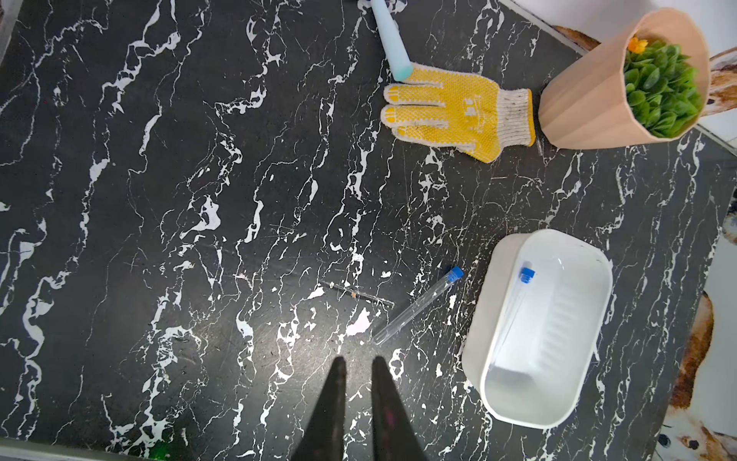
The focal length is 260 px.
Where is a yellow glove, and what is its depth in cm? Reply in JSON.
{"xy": [454, 109], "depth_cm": 35.5}
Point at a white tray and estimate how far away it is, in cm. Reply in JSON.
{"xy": [531, 385], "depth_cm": 40.3}
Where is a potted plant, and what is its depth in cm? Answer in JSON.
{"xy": [587, 116], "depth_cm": 32.1}
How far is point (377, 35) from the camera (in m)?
0.344
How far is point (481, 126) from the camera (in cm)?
36.8
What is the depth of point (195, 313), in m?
0.317
